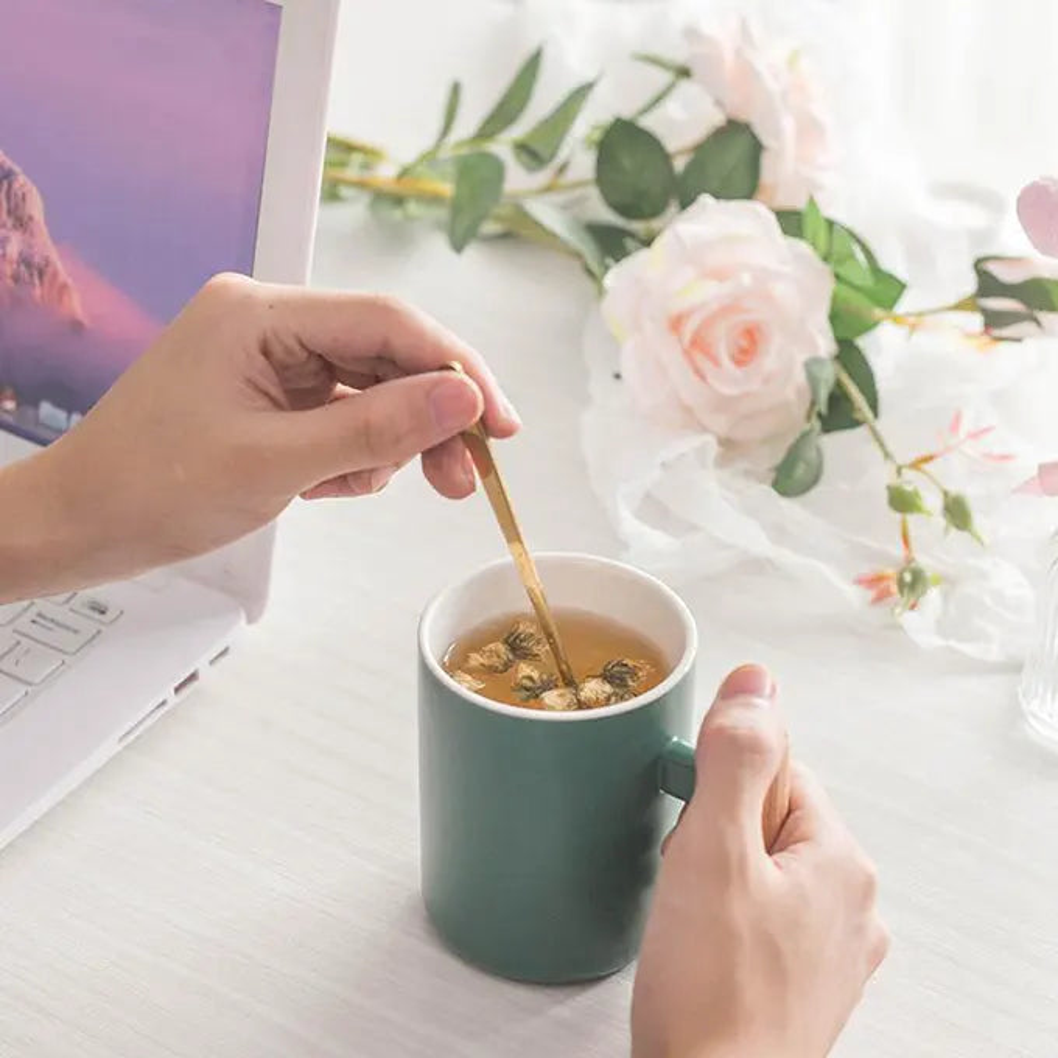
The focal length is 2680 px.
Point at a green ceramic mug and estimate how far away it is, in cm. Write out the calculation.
Position in the image: (550, 784)
Endpoints: (528, 980), (578, 554)
Apparent span = sqrt((578 - 528)**2 + (980 - 554)**2) = 429 px
Real span ~ 12.6 cm
Distance = focal length * real span / apparent span = 2680 * 12.6 / 429 = 78.7 cm
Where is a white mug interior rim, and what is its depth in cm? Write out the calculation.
Position in the image: (578, 713)
Endpoints: (419, 641), (696, 638)
Apparent span = sqrt((696 - 419)**2 + (641 - 638)**2) = 277 px
Real span ~ 8.3 cm
Distance = focal length * real span / apparent span = 2680 * 8.3 / 277 = 80.3 cm
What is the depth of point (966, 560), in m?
0.985
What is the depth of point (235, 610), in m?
0.934
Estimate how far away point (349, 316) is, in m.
0.817
